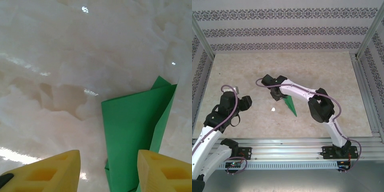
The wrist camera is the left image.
left or right the plane at <134, 120>:
right
